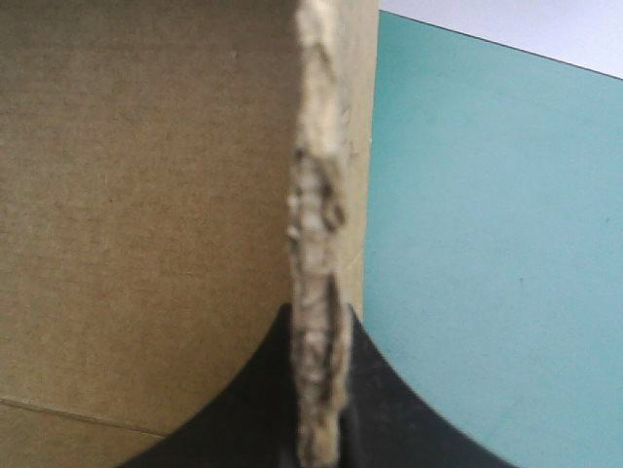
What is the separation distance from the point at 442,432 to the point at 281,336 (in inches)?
1.56

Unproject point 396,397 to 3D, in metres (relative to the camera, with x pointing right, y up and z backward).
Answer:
(0.014, -0.030, -0.079)

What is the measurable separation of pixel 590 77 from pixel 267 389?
1.451 feet

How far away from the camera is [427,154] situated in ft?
1.364

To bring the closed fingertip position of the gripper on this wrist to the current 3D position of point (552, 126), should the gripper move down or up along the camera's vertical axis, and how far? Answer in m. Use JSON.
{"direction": "up", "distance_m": 0.104}

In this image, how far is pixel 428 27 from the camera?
45.7 cm

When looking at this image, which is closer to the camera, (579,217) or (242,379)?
(242,379)

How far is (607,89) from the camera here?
412mm

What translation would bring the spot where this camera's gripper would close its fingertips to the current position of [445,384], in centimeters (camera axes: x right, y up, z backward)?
(9.6, -9.3, -22.8)

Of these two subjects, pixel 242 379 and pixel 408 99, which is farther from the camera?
pixel 408 99

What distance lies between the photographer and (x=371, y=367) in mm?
88

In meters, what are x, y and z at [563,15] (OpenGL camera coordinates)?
(0.229, 0.178, -0.440)

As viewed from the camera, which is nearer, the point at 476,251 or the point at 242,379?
the point at 242,379

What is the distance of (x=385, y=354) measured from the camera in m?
0.362

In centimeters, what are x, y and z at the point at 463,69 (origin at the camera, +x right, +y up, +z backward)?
(13.9, 12.8, -43.8)

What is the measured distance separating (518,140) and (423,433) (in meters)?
0.386

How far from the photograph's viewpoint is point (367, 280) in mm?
383

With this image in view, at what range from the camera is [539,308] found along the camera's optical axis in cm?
36.1

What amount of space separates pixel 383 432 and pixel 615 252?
37.2cm

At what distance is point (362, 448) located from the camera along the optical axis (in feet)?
0.210

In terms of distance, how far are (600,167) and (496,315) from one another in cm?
14.9

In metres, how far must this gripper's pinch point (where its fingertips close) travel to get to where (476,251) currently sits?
0.291

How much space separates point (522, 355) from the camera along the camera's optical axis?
35.1 cm

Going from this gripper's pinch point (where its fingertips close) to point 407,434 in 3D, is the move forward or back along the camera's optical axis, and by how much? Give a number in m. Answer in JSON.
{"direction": "back", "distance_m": 0.055}

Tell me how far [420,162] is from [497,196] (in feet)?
0.226
